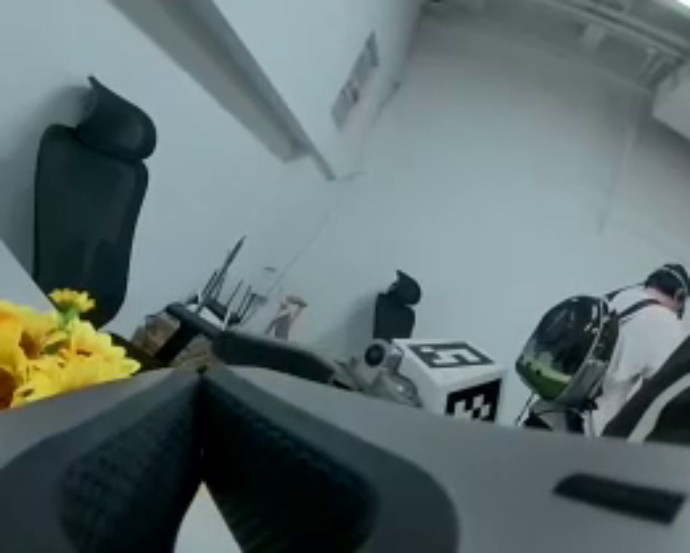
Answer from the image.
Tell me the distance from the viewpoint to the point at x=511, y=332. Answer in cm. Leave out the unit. 270.4
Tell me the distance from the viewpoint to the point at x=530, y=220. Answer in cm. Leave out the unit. 270.2
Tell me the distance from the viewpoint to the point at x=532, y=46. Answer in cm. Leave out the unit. 270.4
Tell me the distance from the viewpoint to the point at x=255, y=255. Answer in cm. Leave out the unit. 252.2
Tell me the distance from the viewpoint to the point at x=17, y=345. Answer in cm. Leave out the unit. 18.2
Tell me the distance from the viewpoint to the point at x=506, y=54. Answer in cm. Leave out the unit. 272.8
